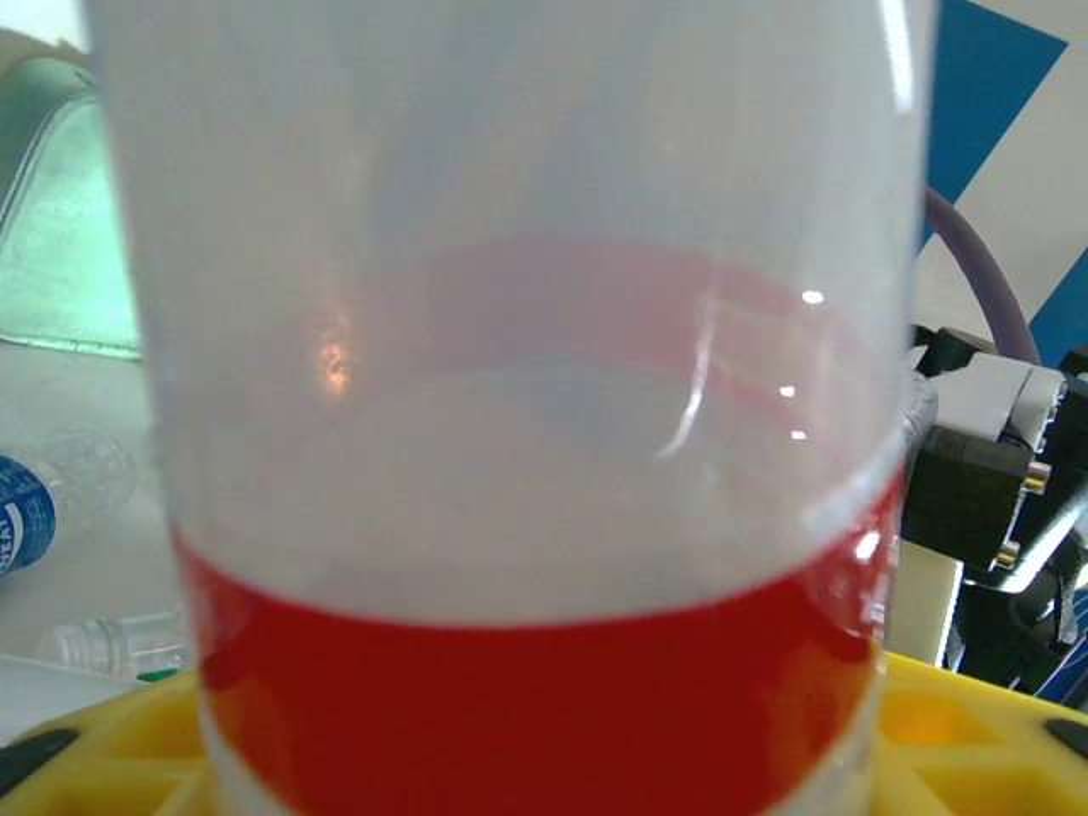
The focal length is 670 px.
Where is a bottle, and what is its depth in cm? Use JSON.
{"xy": [62, 485], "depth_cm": 36.2}
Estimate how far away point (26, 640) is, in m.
0.333
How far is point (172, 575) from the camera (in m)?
0.427
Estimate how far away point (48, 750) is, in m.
0.061
